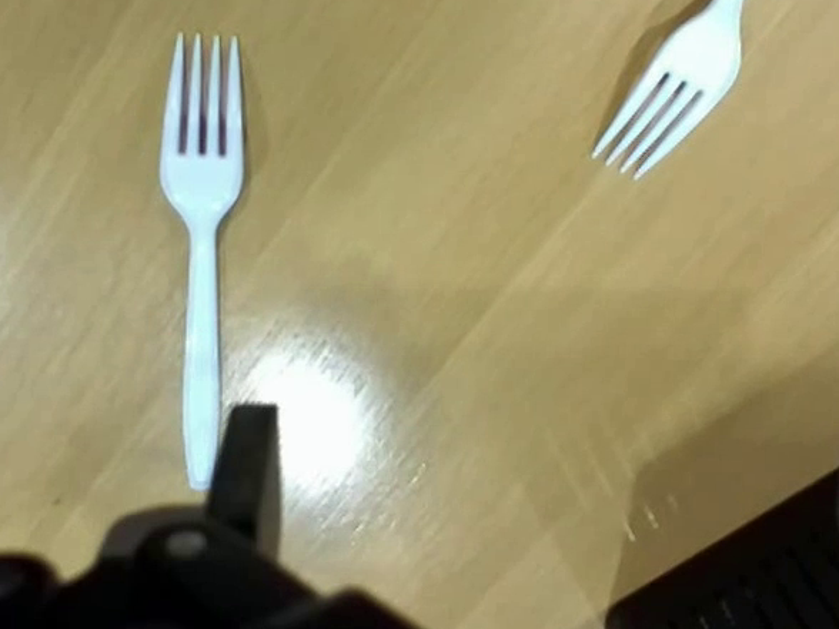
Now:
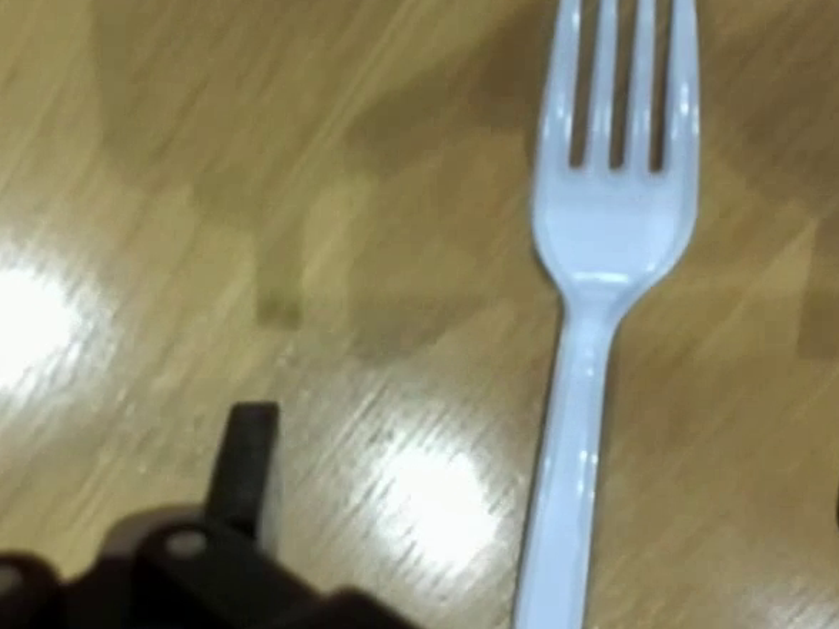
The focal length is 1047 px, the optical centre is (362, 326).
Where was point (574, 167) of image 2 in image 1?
[181, 151]
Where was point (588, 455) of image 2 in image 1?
[212, 303]
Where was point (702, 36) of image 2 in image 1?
[249, 85]
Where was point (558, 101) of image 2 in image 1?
[173, 118]
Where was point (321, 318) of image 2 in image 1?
[64, 230]
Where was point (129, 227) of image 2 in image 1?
out of view
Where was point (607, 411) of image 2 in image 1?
[224, 280]
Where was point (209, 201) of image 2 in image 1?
out of view
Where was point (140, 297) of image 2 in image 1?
out of view
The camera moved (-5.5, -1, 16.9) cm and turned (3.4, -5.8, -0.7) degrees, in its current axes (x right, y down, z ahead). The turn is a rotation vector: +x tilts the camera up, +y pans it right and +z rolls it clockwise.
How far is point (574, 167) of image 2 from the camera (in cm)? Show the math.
Match in image 1: (181, 151)
Lens distortion: small
With the camera's turn undone = (181, 151) rotated by (-3.4, 5.8, 0.7) degrees = (291, 215)
Parallax in x = 291 - 574 = -283 px
Pixels from centre = 291 - 362 = -71 px
Depth = (focal length * move right - pixels from centre * move ahead) / parallax = (1047 * (-5.5) - (-71) * 16.9) / (-283) = (-5758.5 - (-1199.9)) / (-283) = -4558.6 / (-283) = 16.1 cm
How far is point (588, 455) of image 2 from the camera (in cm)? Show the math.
Match in image 1: (212, 303)
Lens distortion: small
With the camera's turn undone = (212, 303) rotated by (-3.4, 5.8, 0.7) degrees = (319, 364)
Parallax in x = 319 - 588 = -269 px
Pixels from centre = 319 - 362 = -43 px
Depth = (focal length * move right - pixels from centre * move ahead) / parallax = (1047 * (-5.5) - (-43) * 16.9) / (-269) = (-5758.5 - (-726.7)) / (-269) = -5031.8 / (-269) = 18.7 cm
